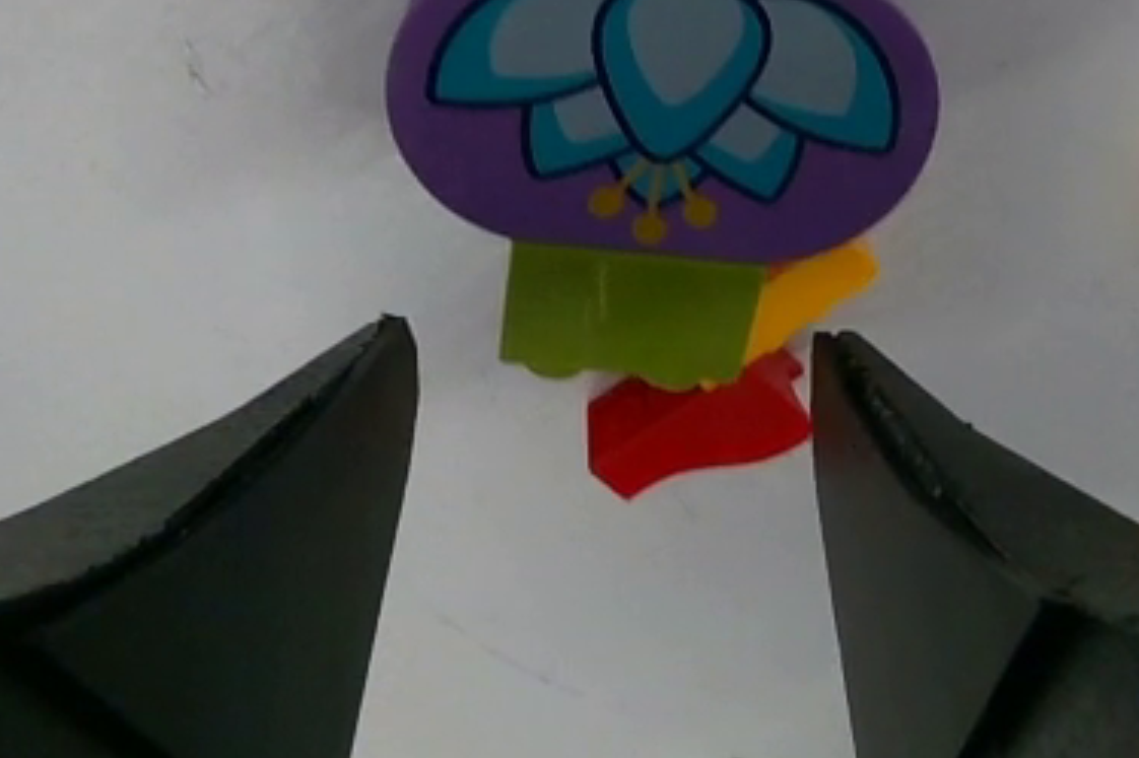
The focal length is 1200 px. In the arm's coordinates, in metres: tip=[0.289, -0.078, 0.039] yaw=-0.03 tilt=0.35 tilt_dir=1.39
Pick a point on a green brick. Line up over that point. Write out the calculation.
Green brick: pixel (665, 321)
Spot straight below the gripper: (609, 324)
Offset right in the image ≈ 0.007 m
Offset up in the image ≈ 0.000 m
Image right, in the arm's axes = (cos(yaw), sin(yaw)) = (cos(-0.03), sin(-0.03)) = (1.000, -0.030)
Image up, in the arm's axes = (-sin(yaw), cos(yaw)) = (0.030, 1.000)
Move = offset right · image right + offset up · image up = 0.007 · (1.000, -0.030) + 0.000 · (0.030, 1.000) = (0.007, 0.000) m
Target = tip + move = (0.289, -0.078) + (0.007, 0.000) = (0.296, -0.078) m
Distance to move = √(0.007² + 0.000²) = 0.007 m
Lined up before the move (within 0.02 m)? 0.007 < 0.02, so yes
